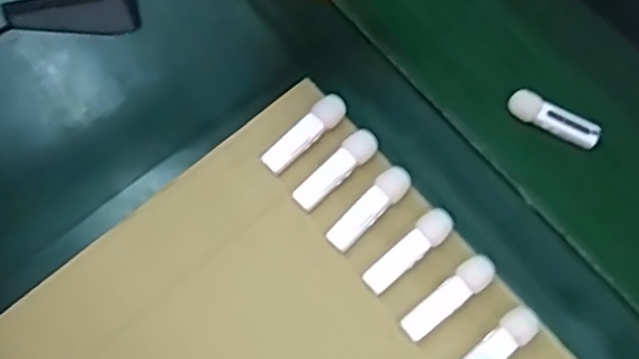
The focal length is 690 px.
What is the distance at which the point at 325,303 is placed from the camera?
433 millimetres

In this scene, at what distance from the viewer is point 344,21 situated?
512mm

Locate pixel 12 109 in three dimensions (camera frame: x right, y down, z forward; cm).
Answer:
(-22.3, -5.1, 49.4)

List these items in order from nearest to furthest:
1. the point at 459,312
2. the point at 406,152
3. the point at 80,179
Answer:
the point at 459,312
the point at 406,152
the point at 80,179

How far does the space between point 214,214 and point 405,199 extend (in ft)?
0.410

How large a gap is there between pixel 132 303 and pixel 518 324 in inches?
9.31

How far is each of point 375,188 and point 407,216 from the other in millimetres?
29

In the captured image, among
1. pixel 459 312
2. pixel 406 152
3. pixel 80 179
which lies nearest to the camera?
pixel 459 312

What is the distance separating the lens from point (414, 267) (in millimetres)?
431

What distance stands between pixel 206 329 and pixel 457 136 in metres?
0.220

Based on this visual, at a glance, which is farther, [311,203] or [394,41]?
[394,41]

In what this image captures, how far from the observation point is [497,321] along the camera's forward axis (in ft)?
1.376

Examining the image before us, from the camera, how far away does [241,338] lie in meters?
0.433

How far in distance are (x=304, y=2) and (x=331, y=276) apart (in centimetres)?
20.5

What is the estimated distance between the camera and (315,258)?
440mm

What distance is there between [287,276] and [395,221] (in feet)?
0.254

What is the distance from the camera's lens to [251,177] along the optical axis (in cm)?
45.4

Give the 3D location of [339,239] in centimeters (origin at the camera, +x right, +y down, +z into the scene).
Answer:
(1.2, 3.7, 43.7)

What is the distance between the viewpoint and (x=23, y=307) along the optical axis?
0.428 m

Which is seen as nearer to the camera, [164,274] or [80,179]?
[164,274]

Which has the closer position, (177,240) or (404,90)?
(177,240)

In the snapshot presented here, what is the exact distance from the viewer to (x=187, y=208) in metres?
0.450

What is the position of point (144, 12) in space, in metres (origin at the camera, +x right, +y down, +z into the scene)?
(-0.127, -0.121, 0.489)
